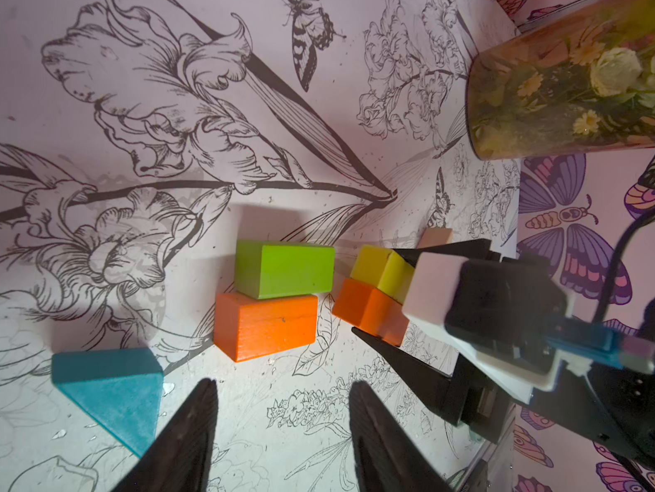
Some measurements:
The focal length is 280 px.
Query: With a tolerance of 2.9 centimetres, is the gripper pointed at the teal wedge at (112, 390)? True or false?
Result: False
Query: Work out how far the gripper fingertips are from the orange brick at (264, 326). Round it. Say it as you would aloud.
Result: Seven centimetres
Query: How much more forward travel do the fingers need to be level with the smooth green brick at (284, 268)? Round it. Say it as you would aloud.
Result: Eight centimetres
